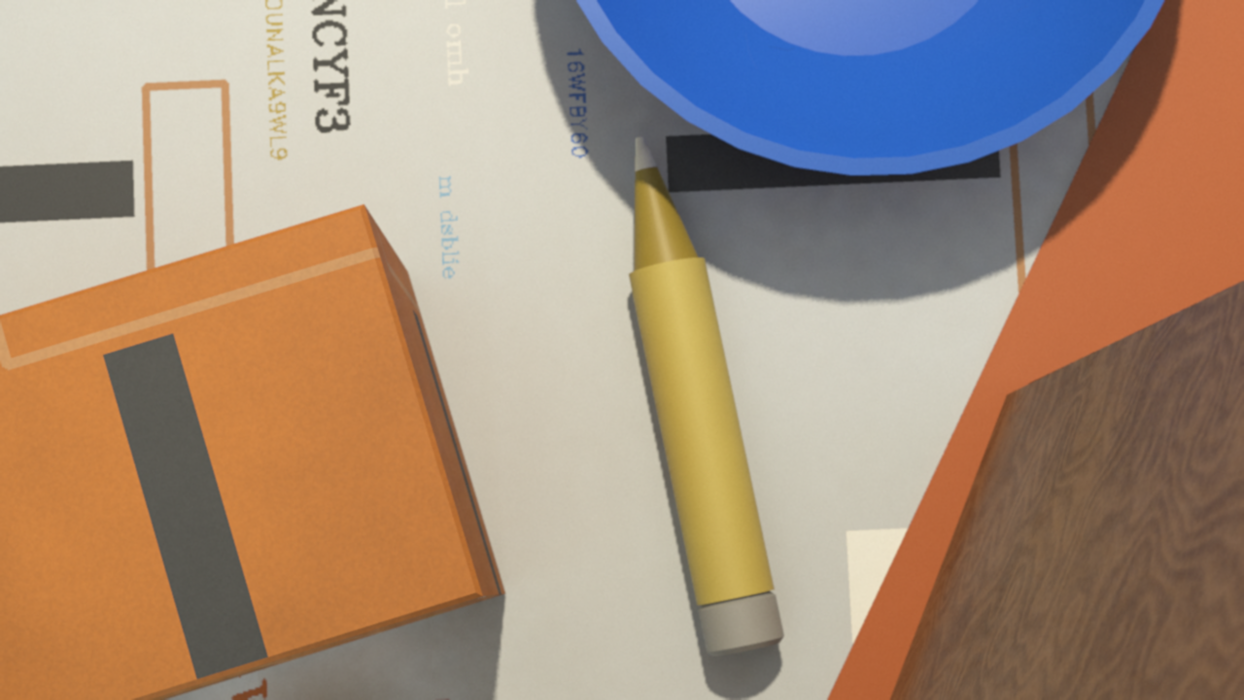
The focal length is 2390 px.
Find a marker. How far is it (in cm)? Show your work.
Location: (700, 425)
Opposite edges: (638, 137), (746, 650)
Size in the image = sqrt((746 - 638)**2 + (650 - 137)**2) = 524 px
Actual size ~ 9.6 cm
Depth = focal length * actual size / size in the image = 2390 * 9.6 / 524 = 43.8 cm
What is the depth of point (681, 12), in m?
0.442
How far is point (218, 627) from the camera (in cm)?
36.0
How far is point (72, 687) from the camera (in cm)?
35.9
